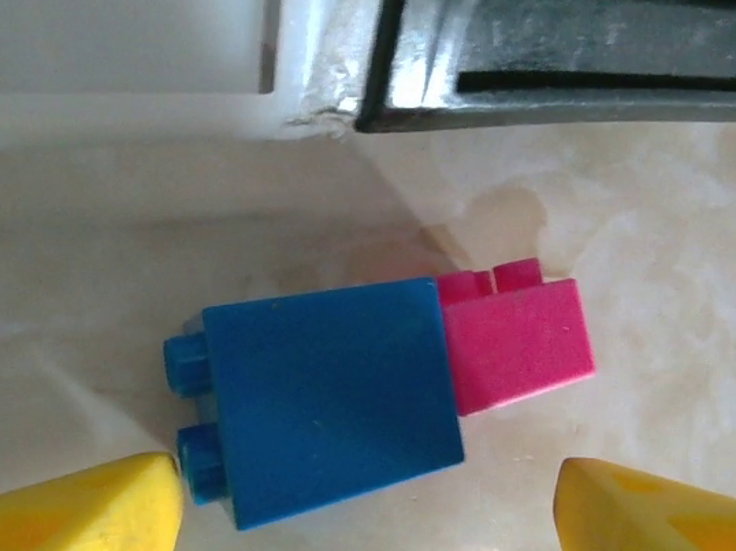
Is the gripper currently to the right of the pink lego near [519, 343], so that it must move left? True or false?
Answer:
false
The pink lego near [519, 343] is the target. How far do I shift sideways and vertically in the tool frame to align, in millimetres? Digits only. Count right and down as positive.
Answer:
[27, -21]
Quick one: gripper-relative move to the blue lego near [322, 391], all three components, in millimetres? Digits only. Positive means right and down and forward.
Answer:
[-7, -23, -4]
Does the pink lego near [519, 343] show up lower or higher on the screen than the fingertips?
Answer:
higher
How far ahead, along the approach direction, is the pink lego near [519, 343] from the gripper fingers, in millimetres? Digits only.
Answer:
13
